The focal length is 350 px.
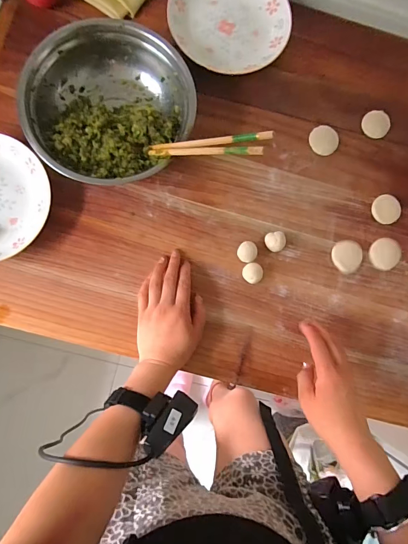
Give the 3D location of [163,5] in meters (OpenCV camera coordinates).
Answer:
(-0.059, -0.392, 0.509)

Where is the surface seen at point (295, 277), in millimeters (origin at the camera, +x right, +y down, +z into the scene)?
(136, 8, 514)

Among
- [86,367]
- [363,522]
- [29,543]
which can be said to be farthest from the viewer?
[86,367]

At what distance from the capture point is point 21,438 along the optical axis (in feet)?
4.26

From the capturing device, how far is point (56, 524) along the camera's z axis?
276 millimetres

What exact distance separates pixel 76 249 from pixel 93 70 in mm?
258

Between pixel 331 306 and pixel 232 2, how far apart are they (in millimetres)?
483

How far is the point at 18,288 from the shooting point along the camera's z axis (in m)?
0.48

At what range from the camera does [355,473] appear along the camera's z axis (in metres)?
0.36

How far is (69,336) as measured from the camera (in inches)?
19.22

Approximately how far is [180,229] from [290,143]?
0.22 m

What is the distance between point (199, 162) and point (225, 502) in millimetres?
455

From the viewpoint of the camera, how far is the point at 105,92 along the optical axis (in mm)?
520

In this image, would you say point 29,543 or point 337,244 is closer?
point 29,543

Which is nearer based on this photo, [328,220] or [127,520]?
[127,520]

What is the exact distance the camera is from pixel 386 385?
514mm

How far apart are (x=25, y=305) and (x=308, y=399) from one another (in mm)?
391

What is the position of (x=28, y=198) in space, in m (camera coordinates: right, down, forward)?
(-0.246, -0.102, 0.484)

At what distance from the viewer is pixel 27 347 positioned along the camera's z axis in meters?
1.31

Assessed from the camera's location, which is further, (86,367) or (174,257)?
(86,367)

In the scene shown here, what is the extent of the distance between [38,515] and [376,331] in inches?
18.41

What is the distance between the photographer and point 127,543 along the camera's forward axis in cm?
35.4

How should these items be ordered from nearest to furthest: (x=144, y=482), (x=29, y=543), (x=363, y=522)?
(x=29, y=543) < (x=363, y=522) < (x=144, y=482)
